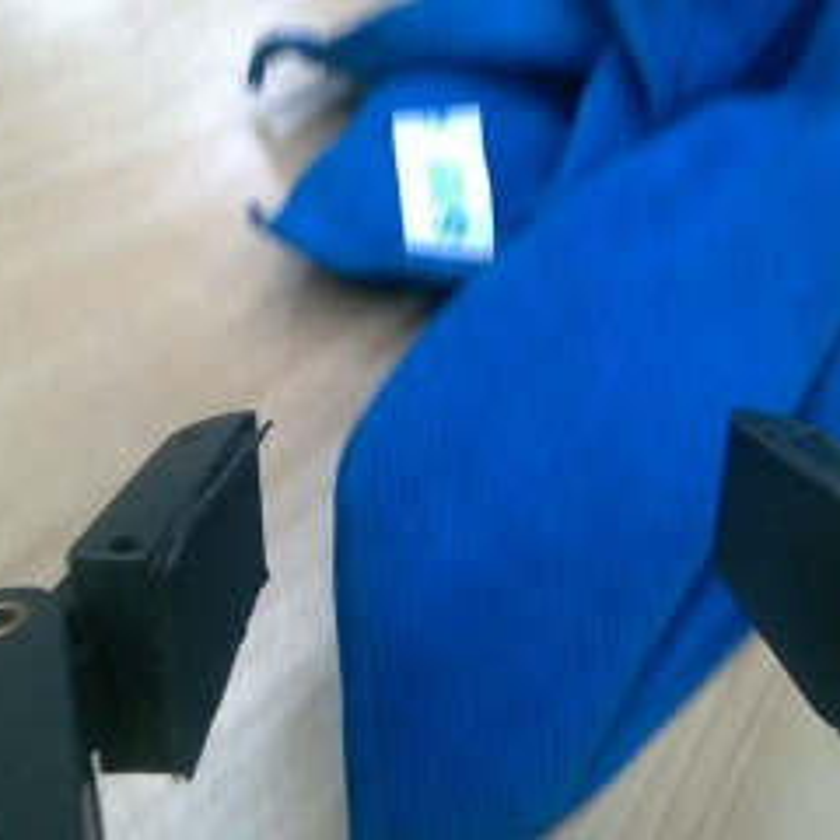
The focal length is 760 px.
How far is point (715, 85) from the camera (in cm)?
19.4
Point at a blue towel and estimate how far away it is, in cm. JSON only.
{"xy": [701, 131], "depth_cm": 17.8}
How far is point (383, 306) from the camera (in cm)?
18.7
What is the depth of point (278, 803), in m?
0.128
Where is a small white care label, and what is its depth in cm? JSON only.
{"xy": [439, 134], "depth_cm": 18.3}
